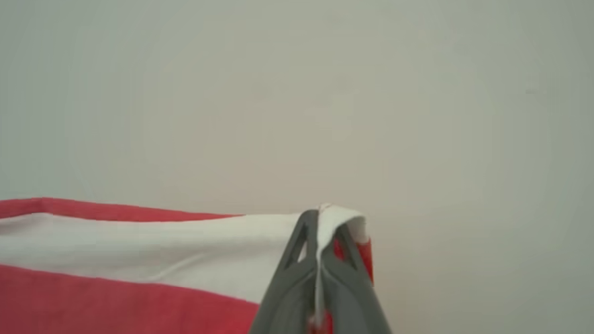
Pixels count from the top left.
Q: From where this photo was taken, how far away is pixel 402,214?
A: 27.6 cm
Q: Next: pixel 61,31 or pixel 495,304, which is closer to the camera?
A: pixel 495,304
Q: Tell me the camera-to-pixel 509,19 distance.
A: 24.4 cm
